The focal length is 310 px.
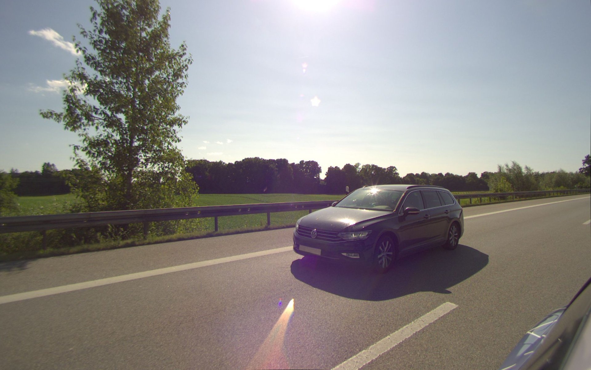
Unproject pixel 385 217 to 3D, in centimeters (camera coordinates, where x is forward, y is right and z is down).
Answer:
(536, 165, 61)

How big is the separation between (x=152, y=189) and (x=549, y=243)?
1164cm

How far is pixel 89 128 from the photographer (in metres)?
10.0

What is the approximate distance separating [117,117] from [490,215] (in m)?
15.8

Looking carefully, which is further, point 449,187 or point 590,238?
point 590,238

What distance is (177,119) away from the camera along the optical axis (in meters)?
13.0

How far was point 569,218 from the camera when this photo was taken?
516 inches

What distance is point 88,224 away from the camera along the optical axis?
22.3ft

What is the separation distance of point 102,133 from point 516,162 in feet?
189

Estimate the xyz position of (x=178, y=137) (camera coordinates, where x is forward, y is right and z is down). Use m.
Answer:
(11.46, -4.22, -1.58)

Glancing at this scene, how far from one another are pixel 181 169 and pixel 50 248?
4786mm

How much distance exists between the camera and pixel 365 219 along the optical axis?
529 centimetres

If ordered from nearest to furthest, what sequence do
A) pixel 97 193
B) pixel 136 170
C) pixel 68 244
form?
pixel 68 244
pixel 97 193
pixel 136 170

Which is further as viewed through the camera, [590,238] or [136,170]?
[136,170]

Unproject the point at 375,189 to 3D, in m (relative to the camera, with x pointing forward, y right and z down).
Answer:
(7.04, 1.93, 0.18)

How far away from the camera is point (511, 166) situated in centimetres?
5011

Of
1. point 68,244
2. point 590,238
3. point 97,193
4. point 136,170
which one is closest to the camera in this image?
point 590,238

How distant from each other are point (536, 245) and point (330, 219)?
17.7 ft

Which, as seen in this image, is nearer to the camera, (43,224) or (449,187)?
(43,224)

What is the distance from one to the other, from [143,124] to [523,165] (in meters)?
55.4

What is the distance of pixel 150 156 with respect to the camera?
471 inches

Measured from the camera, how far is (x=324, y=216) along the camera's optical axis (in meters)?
6.18

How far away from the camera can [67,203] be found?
1257cm
